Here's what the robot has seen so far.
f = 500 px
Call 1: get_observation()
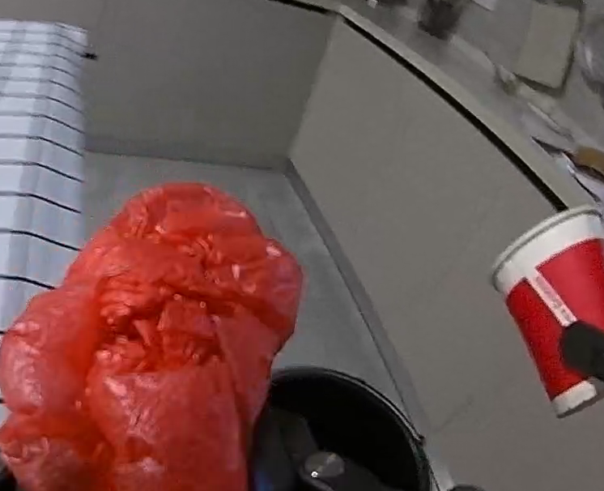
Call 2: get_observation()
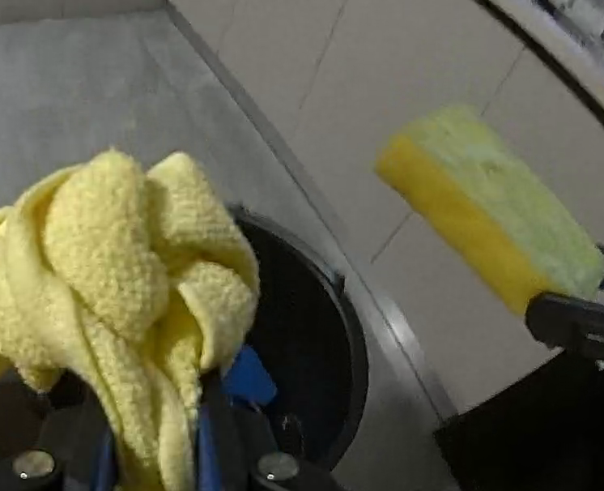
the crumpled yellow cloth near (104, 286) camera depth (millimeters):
90
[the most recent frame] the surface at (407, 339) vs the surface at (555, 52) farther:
surface at (407, 339)
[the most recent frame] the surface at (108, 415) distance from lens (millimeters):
85
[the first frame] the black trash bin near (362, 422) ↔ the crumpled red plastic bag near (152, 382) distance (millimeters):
507
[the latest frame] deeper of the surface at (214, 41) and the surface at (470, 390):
surface at (214, 41)
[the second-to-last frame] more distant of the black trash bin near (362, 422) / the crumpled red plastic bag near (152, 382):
black trash bin
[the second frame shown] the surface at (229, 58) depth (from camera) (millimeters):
1514
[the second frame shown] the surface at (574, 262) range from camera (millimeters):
179
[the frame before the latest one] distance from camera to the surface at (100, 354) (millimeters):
89
